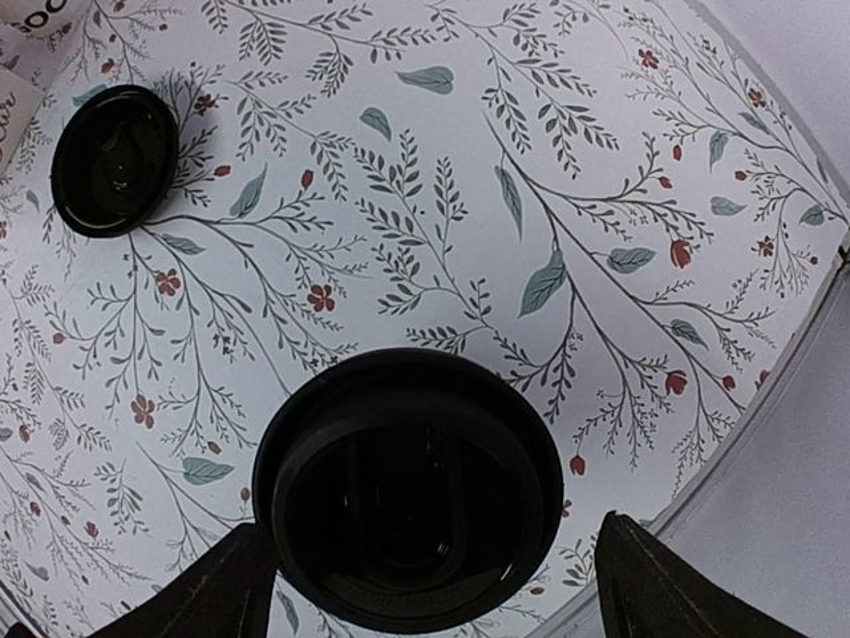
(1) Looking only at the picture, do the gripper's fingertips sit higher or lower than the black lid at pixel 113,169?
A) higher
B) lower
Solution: B)
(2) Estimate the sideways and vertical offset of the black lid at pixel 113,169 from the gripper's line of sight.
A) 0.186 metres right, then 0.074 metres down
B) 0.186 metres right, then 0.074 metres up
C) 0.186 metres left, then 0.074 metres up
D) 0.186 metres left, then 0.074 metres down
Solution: C)
